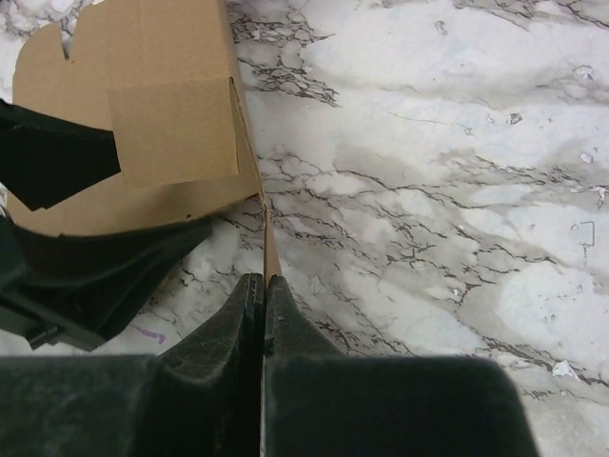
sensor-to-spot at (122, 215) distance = 269 mm
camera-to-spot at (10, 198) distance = 297 mm
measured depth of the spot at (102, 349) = 249 mm
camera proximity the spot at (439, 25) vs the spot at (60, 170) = the spot at (60, 170)
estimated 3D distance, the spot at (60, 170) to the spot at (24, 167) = 18 mm
